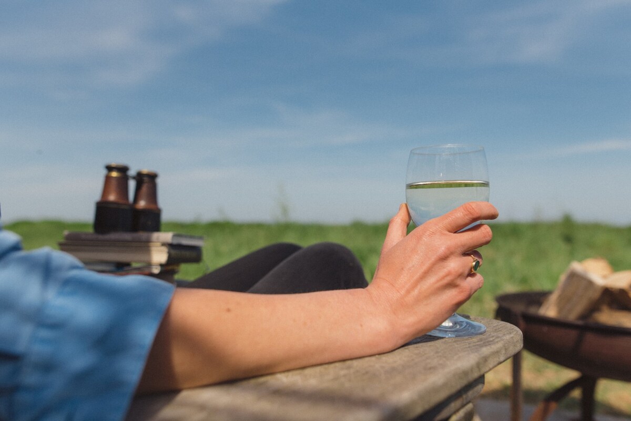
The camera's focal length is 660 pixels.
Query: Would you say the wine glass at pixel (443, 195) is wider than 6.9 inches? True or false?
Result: False
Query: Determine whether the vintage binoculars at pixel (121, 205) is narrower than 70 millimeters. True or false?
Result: False
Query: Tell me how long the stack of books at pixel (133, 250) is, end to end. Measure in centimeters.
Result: 22.3
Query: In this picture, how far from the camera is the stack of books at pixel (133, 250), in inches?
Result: 41.0
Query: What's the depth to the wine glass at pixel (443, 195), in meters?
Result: 0.594
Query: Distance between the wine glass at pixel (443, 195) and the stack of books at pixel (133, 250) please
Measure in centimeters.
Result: 60.4
